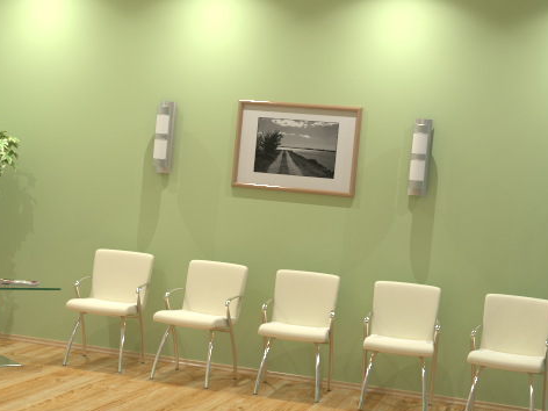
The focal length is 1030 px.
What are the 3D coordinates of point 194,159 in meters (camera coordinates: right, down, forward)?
(-0.64, -0.37, 8.33)

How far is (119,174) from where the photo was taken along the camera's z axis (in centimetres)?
849

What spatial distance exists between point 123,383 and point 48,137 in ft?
7.93

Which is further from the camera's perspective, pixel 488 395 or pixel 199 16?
pixel 199 16

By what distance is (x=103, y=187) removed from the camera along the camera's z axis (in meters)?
8.53

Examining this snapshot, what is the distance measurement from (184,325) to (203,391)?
0.51m

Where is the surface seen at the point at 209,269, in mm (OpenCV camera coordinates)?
(-508, 507, 8070)

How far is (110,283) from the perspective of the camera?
8270 mm

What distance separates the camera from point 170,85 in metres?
8.38

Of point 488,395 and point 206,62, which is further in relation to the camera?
point 206,62

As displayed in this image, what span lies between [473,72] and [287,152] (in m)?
1.54

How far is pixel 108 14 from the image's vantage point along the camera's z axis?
8.53 metres

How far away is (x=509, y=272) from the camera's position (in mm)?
7672

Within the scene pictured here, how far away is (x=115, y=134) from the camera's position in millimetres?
8504

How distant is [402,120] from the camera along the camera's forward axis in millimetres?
7891

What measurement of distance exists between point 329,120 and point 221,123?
88 centimetres

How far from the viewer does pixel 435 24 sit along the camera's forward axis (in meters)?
7.83

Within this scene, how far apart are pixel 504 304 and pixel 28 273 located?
3958mm

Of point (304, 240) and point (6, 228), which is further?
point (6, 228)

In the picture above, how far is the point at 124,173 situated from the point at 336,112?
1.83 m

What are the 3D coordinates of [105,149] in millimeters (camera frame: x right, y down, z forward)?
(-1403, -467, 8529)
